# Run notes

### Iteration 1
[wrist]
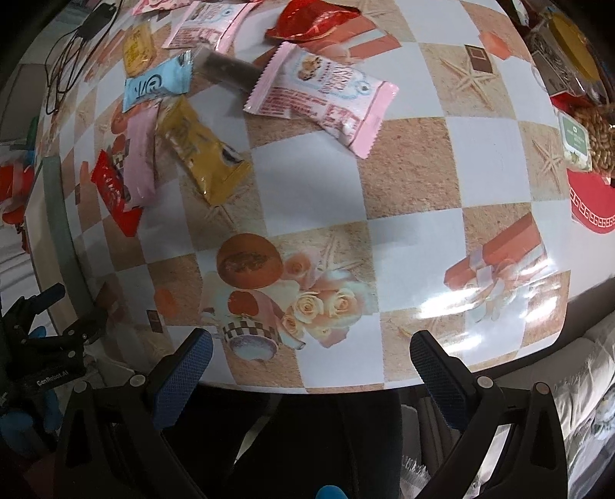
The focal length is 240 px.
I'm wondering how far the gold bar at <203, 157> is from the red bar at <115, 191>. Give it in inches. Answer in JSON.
{"value_in": 4.3}

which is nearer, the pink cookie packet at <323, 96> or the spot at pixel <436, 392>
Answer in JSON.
{"value": "spot at pixel <436, 392>"}


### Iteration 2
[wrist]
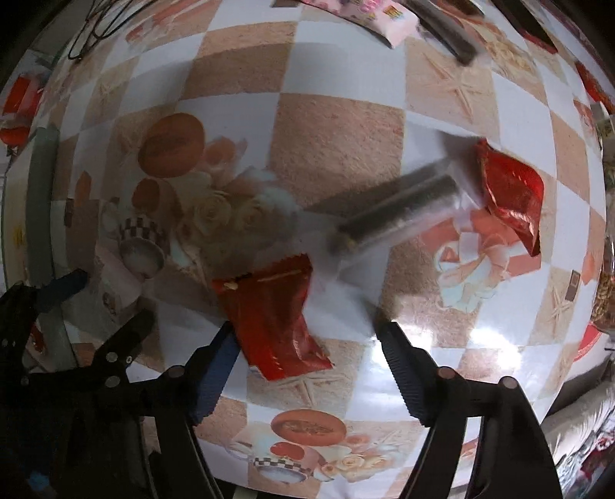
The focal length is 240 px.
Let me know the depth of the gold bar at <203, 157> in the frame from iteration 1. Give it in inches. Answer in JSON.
{"value_in": 5.8}

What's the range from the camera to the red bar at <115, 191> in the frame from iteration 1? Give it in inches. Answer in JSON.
{"value_in": 6.4}

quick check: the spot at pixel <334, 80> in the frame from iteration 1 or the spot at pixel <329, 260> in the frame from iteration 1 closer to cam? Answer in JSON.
{"value": "spot at pixel <334, 80> in the frame from iteration 1"}

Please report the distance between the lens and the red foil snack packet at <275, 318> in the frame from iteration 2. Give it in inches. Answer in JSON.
{"value_in": 4.7}

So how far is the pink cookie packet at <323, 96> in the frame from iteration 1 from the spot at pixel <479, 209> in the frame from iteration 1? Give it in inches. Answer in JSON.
{"value_in": 5.1}

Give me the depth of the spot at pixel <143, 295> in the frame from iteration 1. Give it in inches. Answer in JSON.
{"value_in": 8.1}

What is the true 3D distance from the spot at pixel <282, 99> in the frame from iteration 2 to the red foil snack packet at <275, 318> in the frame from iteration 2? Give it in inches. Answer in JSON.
{"value_in": 4.8}

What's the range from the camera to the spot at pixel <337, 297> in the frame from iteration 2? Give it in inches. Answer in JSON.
{"value_in": 5.1}

